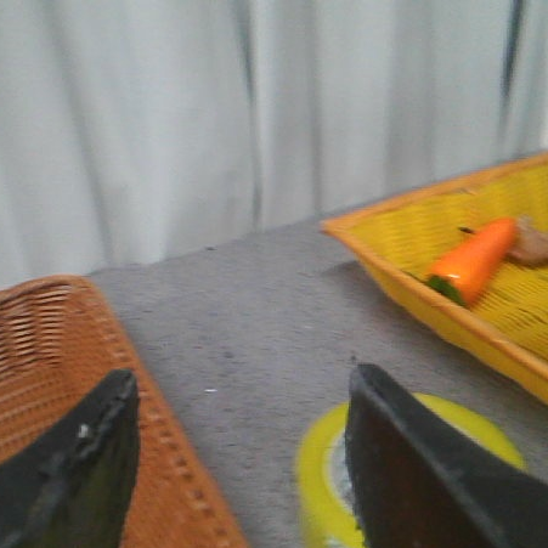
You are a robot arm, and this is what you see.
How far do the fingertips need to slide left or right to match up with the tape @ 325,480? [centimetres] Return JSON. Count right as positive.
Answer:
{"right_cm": 4.6}
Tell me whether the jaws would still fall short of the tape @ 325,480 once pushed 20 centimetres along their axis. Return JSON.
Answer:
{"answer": false}
